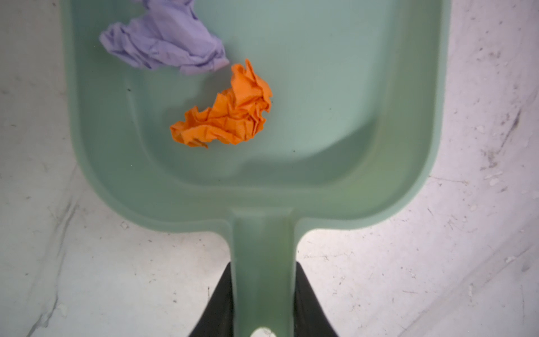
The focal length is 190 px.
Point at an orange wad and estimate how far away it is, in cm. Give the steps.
Location: (227, 116)
Edges: (197, 146), (264, 81)
Span in the image = √((264 - 197)² + (146 - 81)²) = 93 px
Real span ≈ 4.0 cm
Distance = focal length · real span / span in the image = 190 · 4.0 / 93 = 8.2 cm
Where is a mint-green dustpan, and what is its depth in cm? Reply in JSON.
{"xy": [335, 122], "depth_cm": 9.8}
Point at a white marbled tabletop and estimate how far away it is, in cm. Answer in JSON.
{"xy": [422, 263], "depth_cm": 13.1}
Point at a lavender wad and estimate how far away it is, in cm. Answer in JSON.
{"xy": [163, 41], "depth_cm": 7.9}
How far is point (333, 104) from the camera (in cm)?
9.6
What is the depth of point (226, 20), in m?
0.086
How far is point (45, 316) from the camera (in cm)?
12.4
